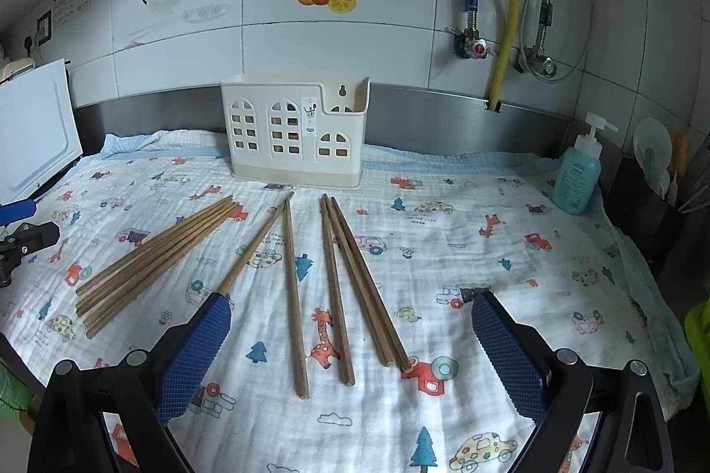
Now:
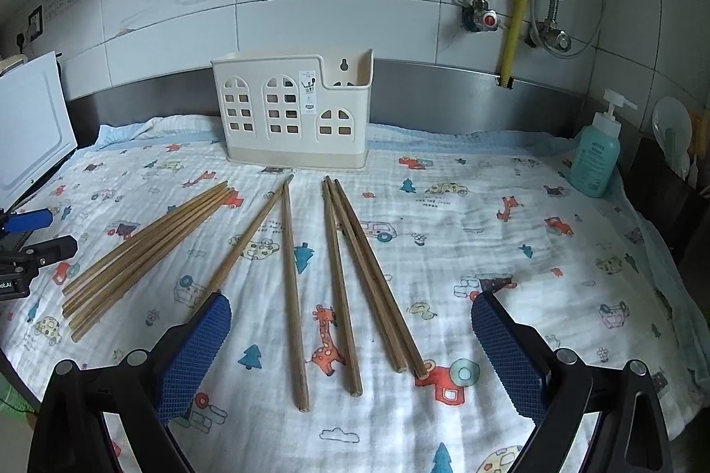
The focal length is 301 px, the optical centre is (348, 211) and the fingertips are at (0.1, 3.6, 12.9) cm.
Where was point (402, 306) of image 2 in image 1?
[391, 310]
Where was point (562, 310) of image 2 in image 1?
[537, 317]
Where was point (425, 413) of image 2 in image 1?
[409, 402]
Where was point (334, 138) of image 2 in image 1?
[332, 159]
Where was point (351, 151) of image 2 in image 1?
[347, 171]
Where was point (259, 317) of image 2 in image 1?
[264, 317]
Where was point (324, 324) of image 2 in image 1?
[321, 324]
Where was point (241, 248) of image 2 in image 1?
[247, 257]
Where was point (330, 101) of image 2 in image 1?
[329, 125]
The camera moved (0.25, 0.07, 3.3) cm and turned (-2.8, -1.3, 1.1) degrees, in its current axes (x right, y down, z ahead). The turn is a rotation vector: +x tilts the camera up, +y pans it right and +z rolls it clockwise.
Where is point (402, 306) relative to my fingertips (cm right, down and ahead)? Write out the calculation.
In image 1: (391, 310)
Lens distortion: too large to triangulate
Depth by eye ≈ 21.4 cm
Right of the camera ≈ 4.0 cm
Down from the camera ≈ 7.1 cm
From the fingertips = (right, down, depth) - fingertips = (4.0, 7.1, 21.4) - (0.1, 3.6, 12.9) = (3.9, 3.5, 8.5) cm
Would the fingertips close on that exact spot? no
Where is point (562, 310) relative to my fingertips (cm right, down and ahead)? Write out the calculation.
In image 1: (537, 317)
Lens distortion: too large to triangulate
Depth by eye ≈ 19.6 cm
Right of the camera ≈ 18.0 cm
Down from the camera ≈ 8.4 cm
From the fingertips = (right, down, depth) - fingertips = (18.0, 8.4, 19.6) - (0.1, 3.6, 12.9) = (17.9, 4.8, 6.7) cm
Would the fingertips close on that exact spot? no
